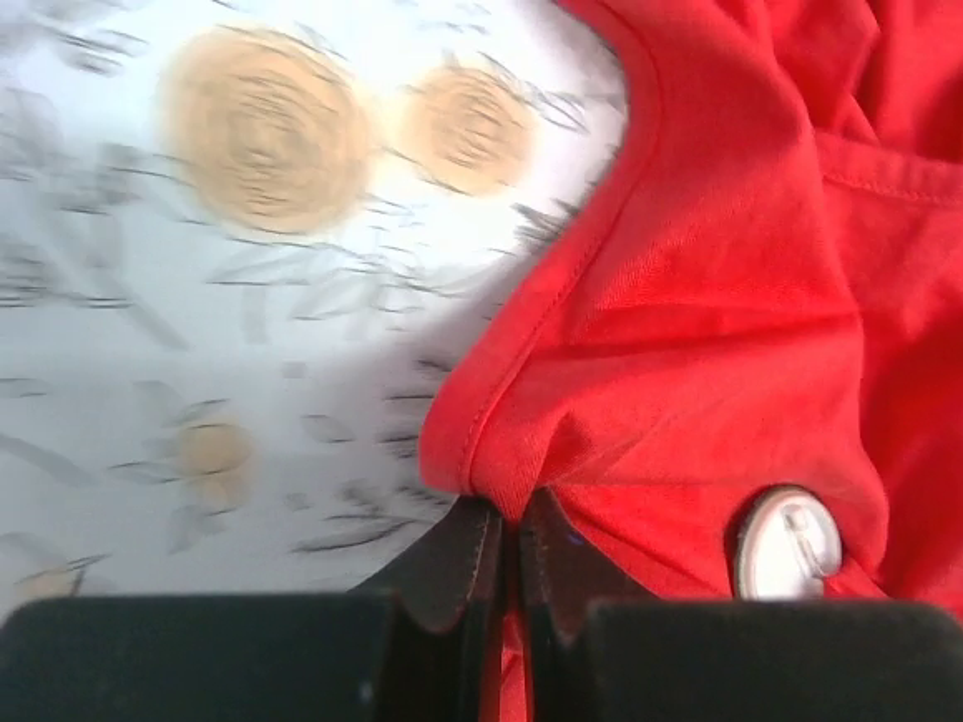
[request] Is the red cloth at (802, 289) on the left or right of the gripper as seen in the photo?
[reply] Right
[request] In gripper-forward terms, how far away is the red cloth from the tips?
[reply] 1.9 inches
